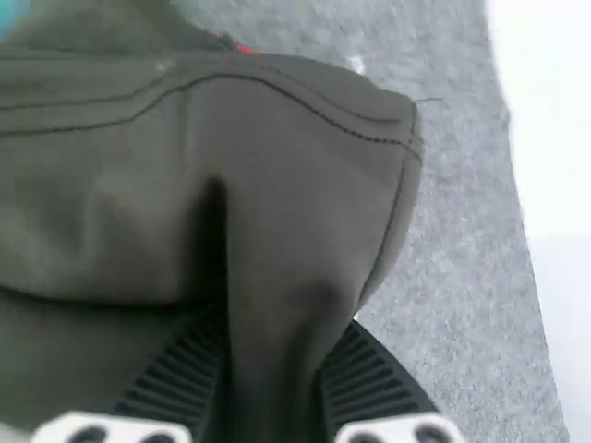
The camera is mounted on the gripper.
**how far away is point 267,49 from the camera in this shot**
Point 267,49 sits about 219 millimeters away.

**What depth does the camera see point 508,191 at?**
I'd estimate 310 millimeters.

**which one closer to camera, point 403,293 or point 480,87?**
point 403,293

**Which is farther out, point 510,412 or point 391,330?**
That would be point 510,412.

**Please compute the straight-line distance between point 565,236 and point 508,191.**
Looks like 51 millimeters.

